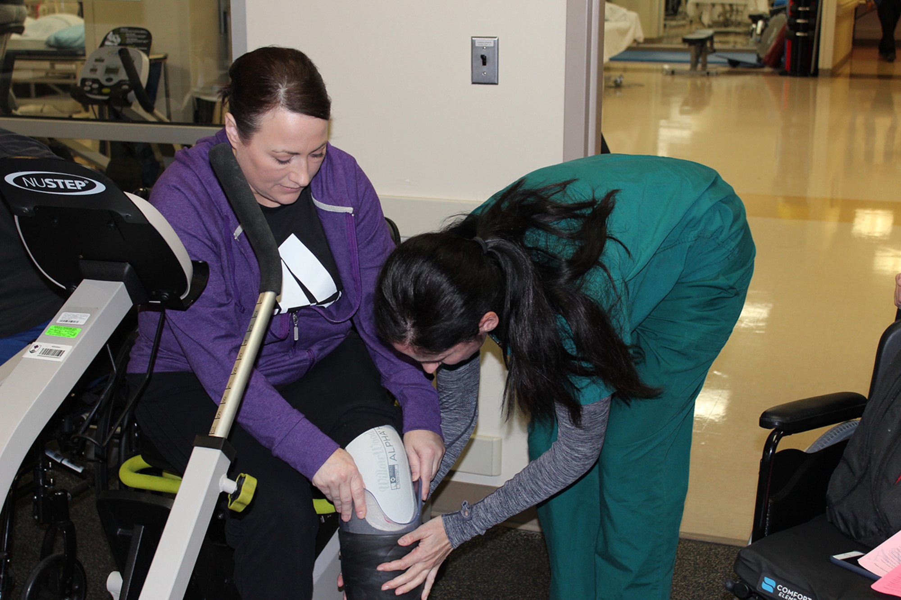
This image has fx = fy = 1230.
How much farther from the viewer is the purple zip-up jacket at (238, 300) than the padded handle grip at (248, 215) in m? Use a full sentence.
Answer: The purple zip-up jacket at (238, 300) sits deeper in the scene than the padded handle grip at (248, 215), by 0.34 metres.
How much farther from the viewer is the point at (483, 176) than the black prosthetic liner at (366, 563) in m? Use a full sentence.
Answer: The point at (483, 176) sits deeper in the scene than the black prosthetic liner at (366, 563), by 0.67 metres.
How much farther from the viewer is the point at (367, 38) than the teal scrub top at (640, 232) in m? Use a full sentence.
Answer: The point at (367, 38) sits deeper in the scene than the teal scrub top at (640, 232), by 0.65 metres.
Where along the depth axis is the point at (327, 396), counting from the camera in m? Use a full sentence.
Answer: The range from the camera to the point at (327, 396) is 2.23 metres.
At what distance from the camera does the point at (186, 209) appear in m? Use a full sentence.
Answer: The camera is separated from the point at (186, 209) by 2.09 metres.
Compute the norm of the vector from the padded handle grip at (248, 215) to the point at (327, 396). Give it in m. Use a full sentence.
Answer: The 3D distance between the padded handle grip at (248, 215) and the point at (327, 396) comes to 0.50 metres.
